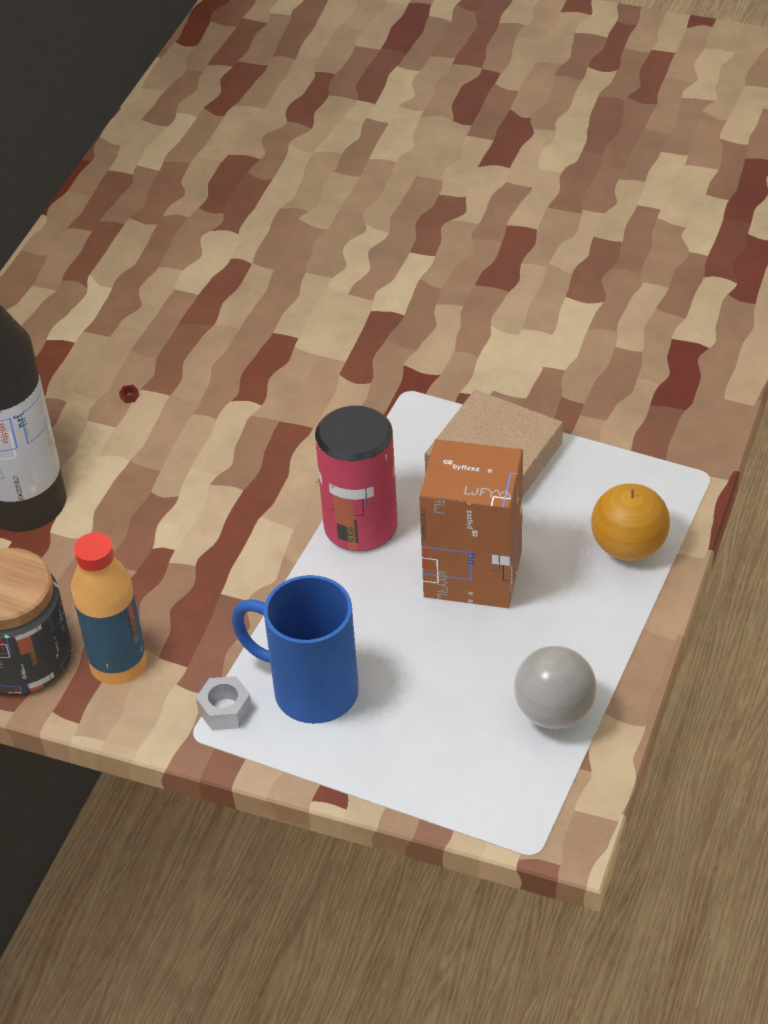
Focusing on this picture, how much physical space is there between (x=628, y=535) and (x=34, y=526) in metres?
0.53

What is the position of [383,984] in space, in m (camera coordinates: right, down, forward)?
(-0.001, 0.564, 2.422)

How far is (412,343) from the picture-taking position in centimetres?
196.9

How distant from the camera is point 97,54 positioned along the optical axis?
216.9 cm

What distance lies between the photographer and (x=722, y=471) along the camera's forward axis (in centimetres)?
183.6

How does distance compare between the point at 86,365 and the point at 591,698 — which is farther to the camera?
the point at 86,365

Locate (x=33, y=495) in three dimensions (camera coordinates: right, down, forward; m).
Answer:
(-0.310, -0.015, 1.794)

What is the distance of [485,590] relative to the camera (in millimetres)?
1723

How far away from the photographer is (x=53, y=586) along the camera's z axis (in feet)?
5.47

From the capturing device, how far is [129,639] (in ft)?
5.47

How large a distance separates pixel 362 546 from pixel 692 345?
407mm

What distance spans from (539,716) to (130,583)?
0.34 m

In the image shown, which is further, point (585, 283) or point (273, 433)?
point (585, 283)

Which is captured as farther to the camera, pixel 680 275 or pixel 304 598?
pixel 680 275

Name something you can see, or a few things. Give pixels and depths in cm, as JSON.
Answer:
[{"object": "can", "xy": [357, 477], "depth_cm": 171.3}, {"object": "ball", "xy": [555, 687], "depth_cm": 160.0}]

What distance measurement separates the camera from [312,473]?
185.6 centimetres

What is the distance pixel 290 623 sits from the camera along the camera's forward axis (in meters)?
1.66

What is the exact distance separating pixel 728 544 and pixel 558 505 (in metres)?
1.11
